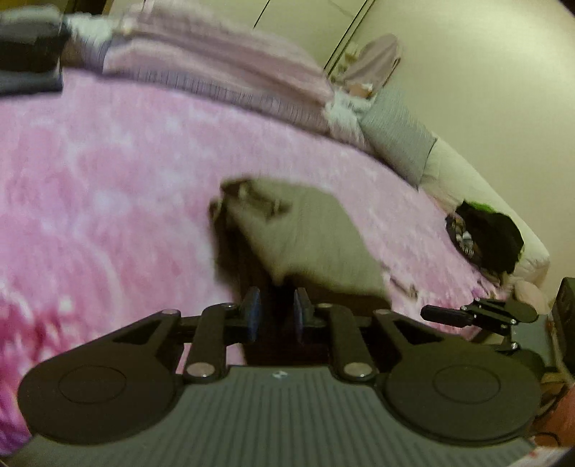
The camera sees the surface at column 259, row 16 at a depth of 156.7 centimeters.
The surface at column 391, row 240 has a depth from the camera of 55.5 centimeters.
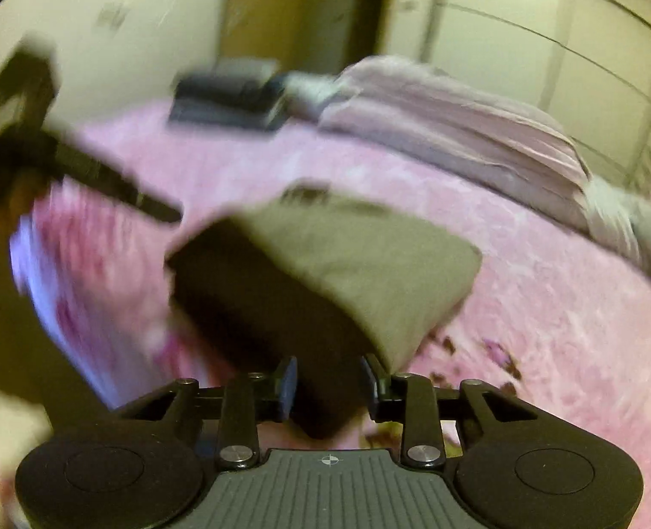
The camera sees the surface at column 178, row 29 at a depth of 141.0 centimeters.
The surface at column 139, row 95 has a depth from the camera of 145.7 centimeters.
